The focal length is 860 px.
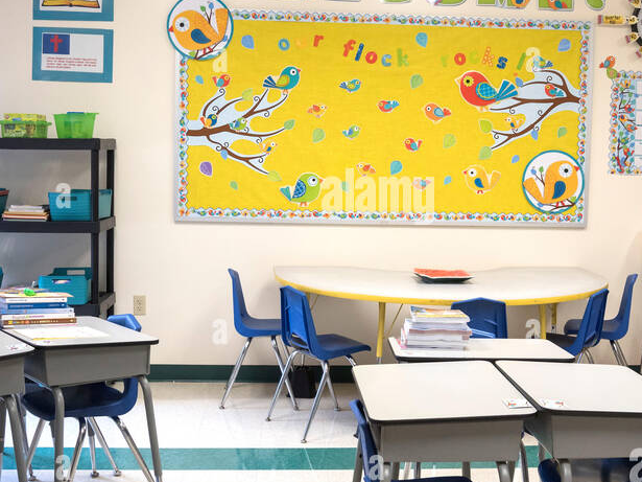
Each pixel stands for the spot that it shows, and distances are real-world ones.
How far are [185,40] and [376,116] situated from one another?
1410 millimetres

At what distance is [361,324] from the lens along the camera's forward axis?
20.4 feet

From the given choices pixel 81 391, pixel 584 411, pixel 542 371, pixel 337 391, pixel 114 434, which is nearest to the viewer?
pixel 584 411

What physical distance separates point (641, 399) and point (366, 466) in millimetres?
996

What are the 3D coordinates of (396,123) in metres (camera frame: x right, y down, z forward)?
(0.53, -0.82, 6.04)

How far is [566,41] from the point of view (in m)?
6.03

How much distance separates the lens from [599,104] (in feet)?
20.0

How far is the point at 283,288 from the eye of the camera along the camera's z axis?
17.5 ft

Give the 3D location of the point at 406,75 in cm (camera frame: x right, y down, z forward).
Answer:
(61, -116, 602)

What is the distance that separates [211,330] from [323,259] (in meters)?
0.94

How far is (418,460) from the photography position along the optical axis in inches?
111

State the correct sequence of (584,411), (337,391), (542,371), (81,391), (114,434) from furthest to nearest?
1. (337,391)
2. (114,434)
3. (81,391)
4. (542,371)
5. (584,411)

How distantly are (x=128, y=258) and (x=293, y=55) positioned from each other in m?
1.82

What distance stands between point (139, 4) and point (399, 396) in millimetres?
3997

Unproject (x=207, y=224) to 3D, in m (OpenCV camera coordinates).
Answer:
(-0.79, -0.12, 6.10)

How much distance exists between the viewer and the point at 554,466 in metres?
3.01

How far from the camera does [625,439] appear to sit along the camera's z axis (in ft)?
9.34

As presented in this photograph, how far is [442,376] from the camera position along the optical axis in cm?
325

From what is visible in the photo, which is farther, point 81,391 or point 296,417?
point 296,417

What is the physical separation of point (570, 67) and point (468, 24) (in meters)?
0.80

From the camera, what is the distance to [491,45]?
19.7 feet

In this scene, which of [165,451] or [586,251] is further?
[586,251]

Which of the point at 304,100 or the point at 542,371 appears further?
the point at 304,100
